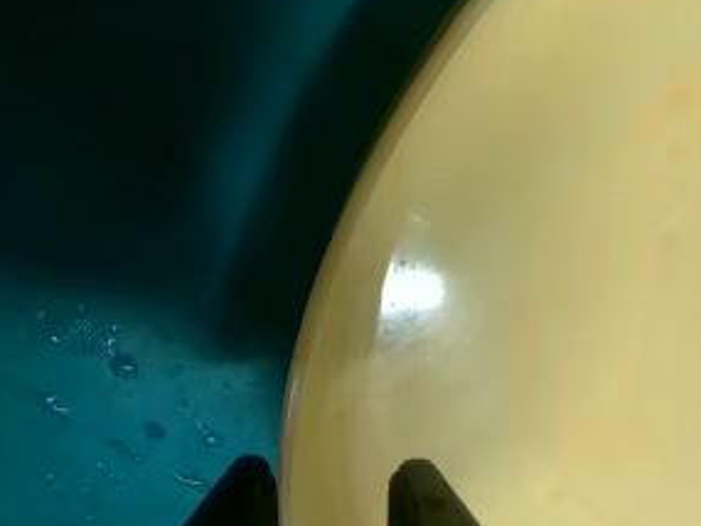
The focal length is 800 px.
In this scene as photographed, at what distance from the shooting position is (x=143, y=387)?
0.108 meters

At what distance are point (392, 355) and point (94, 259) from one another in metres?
0.040

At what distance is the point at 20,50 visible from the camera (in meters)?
0.083

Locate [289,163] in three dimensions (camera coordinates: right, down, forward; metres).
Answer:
(-0.007, -0.012, 0.095)

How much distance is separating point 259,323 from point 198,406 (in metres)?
0.016

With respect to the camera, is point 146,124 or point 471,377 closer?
point 146,124

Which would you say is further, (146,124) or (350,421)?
(350,421)

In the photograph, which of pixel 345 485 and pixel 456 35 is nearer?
pixel 456 35

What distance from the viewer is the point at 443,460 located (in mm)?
119

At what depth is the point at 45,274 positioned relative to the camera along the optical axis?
9.7 centimetres

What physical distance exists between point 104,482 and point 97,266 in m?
0.035

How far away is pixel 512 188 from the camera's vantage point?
101 mm

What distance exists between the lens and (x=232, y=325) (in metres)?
0.106

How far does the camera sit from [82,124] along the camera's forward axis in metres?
0.089

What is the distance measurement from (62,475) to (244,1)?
7.0 cm

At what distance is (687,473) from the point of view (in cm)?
13.8

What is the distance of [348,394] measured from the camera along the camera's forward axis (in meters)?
0.109

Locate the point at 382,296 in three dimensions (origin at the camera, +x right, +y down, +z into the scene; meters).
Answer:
(0.004, 0.004, 0.103)

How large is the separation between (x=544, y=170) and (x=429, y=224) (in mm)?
16

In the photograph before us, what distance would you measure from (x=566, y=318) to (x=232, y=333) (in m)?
0.046

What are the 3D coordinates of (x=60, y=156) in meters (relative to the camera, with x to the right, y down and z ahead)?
(-0.033, -0.012, 0.090)
